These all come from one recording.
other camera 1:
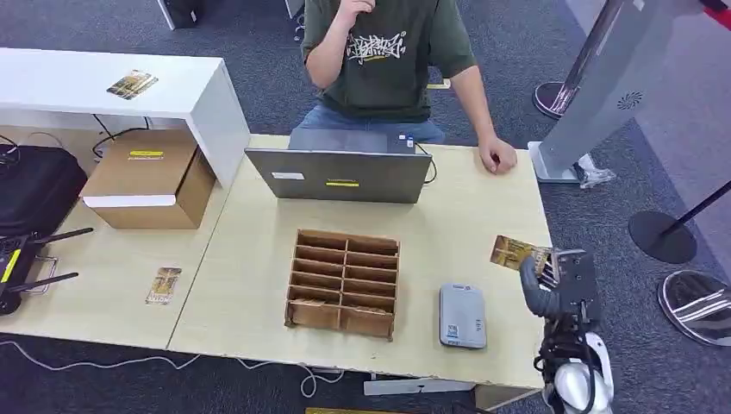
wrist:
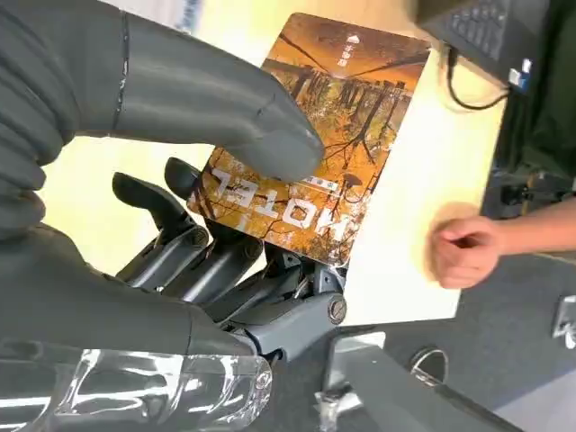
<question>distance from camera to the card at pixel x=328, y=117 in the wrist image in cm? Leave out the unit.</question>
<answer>13.0</answer>
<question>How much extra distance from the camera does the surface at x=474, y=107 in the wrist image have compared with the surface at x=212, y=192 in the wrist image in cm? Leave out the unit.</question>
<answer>34.1</answer>
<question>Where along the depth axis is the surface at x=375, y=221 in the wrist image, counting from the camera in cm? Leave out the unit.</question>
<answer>42.9</answer>
